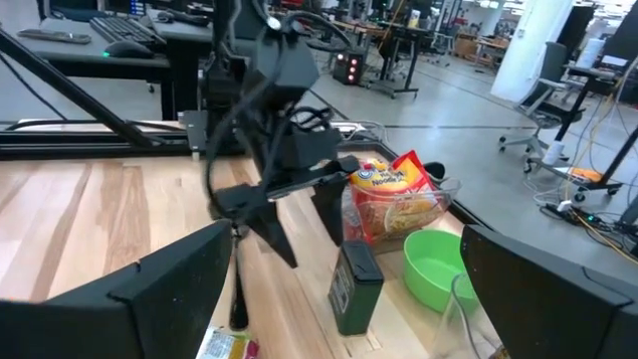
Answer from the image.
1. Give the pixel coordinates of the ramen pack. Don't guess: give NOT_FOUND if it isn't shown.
x=393, y=200
